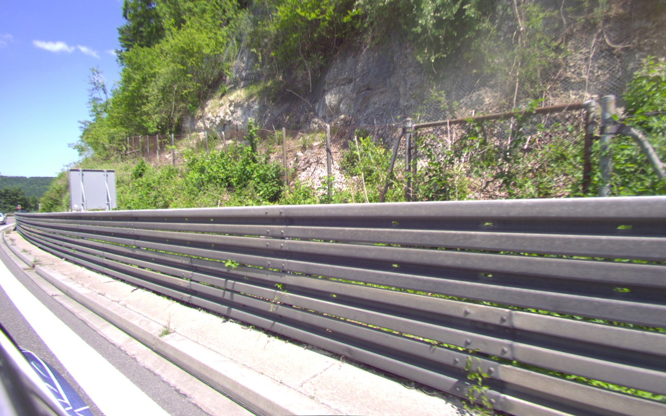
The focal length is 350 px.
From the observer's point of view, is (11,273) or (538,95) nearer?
(538,95)

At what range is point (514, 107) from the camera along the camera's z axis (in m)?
3.49

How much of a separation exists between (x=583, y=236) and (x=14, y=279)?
34.0 ft

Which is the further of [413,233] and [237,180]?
[237,180]

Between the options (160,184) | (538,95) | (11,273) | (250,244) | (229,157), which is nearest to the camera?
(538,95)

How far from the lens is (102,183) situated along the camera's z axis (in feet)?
37.5

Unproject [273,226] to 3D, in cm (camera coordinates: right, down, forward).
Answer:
(-53, 19, 339)

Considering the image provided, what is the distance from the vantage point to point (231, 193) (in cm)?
1010

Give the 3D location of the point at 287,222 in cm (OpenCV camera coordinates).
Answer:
(-39, 14, 333)

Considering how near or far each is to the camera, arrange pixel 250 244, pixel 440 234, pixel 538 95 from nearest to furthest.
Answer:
1. pixel 440 234
2. pixel 538 95
3. pixel 250 244

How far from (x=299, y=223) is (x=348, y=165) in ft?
22.1

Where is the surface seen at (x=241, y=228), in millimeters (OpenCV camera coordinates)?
(-946, 234, 3775)

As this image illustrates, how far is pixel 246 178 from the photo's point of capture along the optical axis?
10494mm

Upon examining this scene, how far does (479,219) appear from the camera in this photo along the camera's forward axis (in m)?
2.21

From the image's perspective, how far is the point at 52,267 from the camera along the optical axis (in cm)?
879

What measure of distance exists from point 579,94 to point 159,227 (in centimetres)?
533

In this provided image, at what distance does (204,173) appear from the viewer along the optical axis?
1373 cm

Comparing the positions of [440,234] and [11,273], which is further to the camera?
[11,273]

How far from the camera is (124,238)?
635cm

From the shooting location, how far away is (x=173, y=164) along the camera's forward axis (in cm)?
1761

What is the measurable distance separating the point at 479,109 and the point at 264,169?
717cm

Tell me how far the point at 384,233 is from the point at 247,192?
703cm

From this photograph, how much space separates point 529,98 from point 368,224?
2132 millimetres
